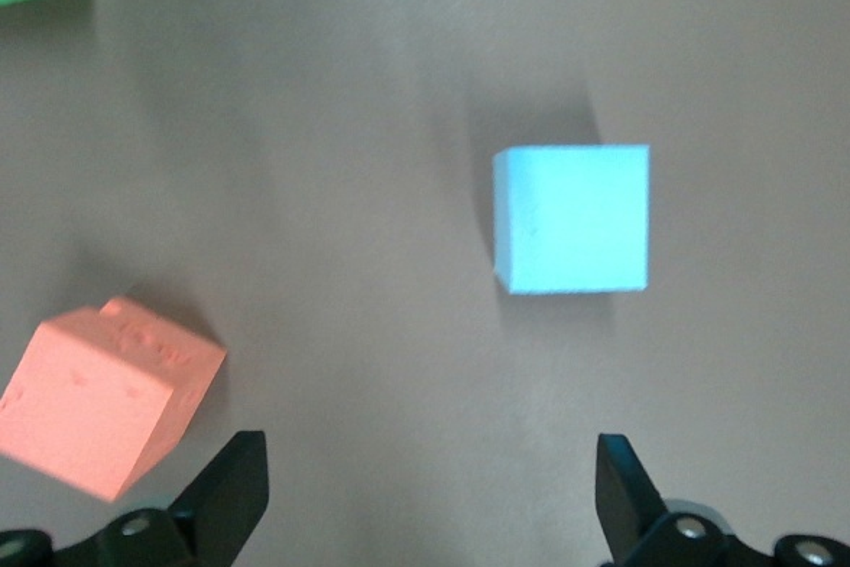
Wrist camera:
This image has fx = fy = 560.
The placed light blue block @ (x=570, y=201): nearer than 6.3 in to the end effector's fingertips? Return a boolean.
True
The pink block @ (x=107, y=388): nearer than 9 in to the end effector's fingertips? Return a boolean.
True
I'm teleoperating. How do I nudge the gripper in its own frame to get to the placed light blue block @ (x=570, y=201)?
2.1 in right / 3.1 in up / 3.2 in forward
